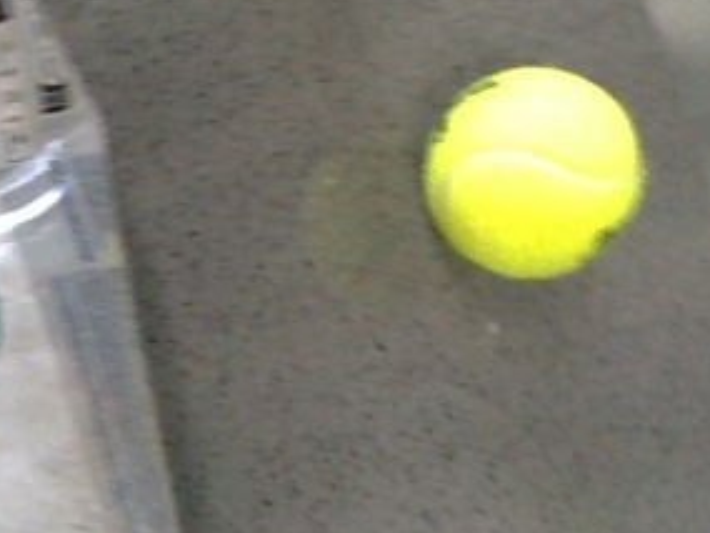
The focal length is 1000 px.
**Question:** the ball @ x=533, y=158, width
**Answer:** around 0.065 m

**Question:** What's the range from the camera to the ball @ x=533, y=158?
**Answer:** around 0.304 m

